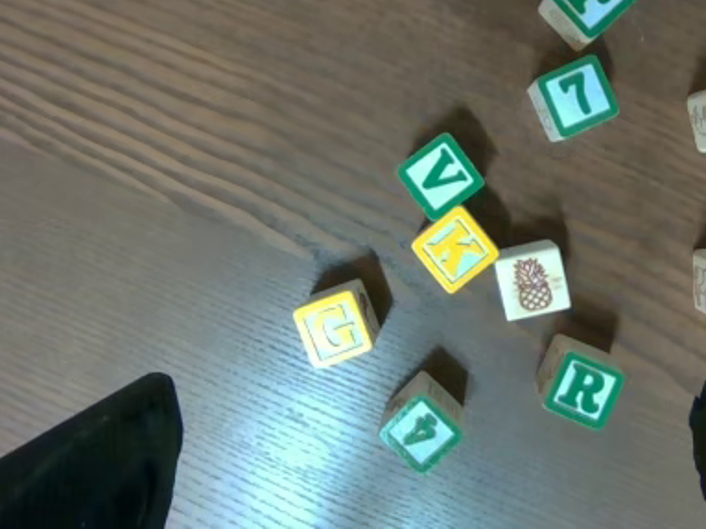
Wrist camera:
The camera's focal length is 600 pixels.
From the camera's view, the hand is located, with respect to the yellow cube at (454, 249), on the left.
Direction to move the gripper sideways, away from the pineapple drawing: left.
